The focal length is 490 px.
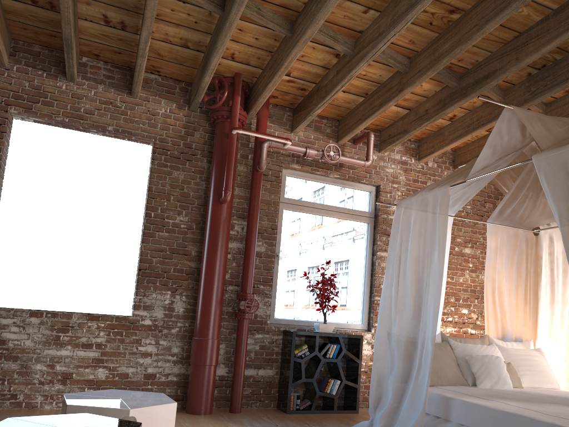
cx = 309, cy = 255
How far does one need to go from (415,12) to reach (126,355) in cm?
390

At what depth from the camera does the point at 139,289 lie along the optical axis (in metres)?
4.85

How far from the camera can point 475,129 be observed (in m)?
5.39

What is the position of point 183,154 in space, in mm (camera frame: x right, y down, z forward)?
(-1323, -1059, 5138)

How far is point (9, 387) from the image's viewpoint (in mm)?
4345

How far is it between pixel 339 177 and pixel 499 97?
1.93m

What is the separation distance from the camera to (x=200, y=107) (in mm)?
5261

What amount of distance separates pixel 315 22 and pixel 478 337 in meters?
4.53

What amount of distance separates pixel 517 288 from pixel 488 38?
2496mm

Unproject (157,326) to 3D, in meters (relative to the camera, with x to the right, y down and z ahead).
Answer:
(-1.51, 0.70, 4.88)

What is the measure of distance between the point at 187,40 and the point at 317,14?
1444mm

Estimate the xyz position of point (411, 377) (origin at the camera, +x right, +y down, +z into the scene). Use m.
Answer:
(0.85, 1.01, 4.06)

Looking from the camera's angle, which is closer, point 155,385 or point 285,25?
point 285,25

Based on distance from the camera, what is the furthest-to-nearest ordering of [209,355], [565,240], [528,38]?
1. [209,355]
2. [528,38]
3. [565,240]

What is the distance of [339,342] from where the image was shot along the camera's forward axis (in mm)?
5360

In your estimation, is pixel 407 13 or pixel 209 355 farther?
pixel 209 355

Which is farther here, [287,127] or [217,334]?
[287,127]

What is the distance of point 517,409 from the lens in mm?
3243

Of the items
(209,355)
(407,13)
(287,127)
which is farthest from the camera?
(287,127)

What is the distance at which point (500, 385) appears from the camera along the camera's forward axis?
13.9 ft

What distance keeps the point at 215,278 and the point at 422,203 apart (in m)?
2.11

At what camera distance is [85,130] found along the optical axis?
16.2 ft

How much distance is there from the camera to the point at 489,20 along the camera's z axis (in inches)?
143
